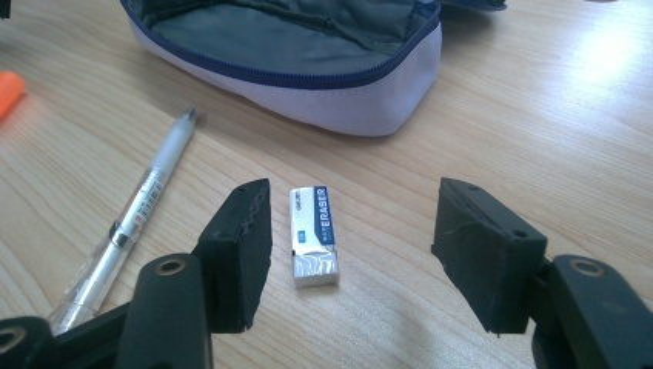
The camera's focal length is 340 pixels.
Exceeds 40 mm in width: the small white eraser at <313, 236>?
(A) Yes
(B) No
B
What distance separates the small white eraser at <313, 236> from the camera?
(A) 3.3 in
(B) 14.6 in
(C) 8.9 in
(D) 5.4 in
D
